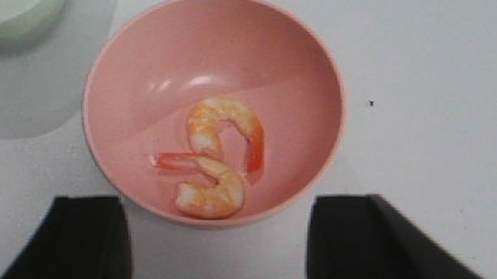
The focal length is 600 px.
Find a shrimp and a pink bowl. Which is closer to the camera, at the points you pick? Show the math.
Shrimp: at (201, 202), depth ≈ 31.5 cm
Pink bowl: at (203, 44), depth ≈ 35.5 cm
Comparison: 31.5 < 35.5
Closer: shrimp
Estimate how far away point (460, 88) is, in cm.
37.4
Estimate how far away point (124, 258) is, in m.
0.10
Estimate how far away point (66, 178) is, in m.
0.35
